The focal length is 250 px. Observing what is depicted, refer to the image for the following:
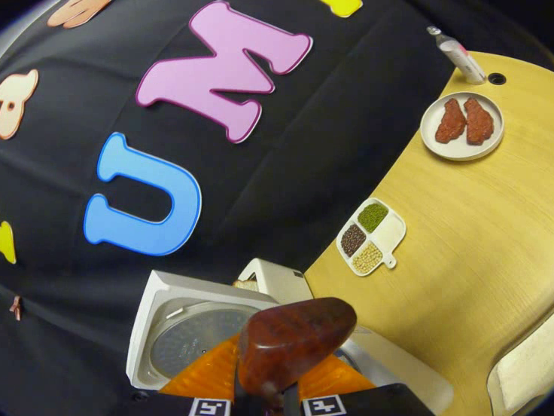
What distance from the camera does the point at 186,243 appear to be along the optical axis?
1.901 feet

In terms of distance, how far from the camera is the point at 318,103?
52.6 centimetres

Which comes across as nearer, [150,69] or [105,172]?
[150,69]

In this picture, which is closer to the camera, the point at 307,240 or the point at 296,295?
the point at 296,295

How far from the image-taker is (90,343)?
51.6 centimetres

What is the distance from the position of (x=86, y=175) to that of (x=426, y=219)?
29.45 inches

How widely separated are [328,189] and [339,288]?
288 millimetres

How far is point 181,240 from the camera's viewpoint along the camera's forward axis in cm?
57.1

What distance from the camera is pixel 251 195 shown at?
1.911ft

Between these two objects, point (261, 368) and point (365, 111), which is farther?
point (365, 111)

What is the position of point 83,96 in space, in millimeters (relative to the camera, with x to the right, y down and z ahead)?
(-442, -314, 365)

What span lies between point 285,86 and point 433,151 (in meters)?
0.363

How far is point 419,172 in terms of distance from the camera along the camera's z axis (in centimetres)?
46.7

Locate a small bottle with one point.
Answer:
(457, 56)

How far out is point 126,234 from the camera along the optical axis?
0.518 m

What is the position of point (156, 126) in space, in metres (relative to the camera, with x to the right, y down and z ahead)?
(-0.259, -0.209, 0.457)

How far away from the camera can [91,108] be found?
1.260 ft

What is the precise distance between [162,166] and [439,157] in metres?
0.613

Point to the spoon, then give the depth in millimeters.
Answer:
(291, 343), 66 millimeters
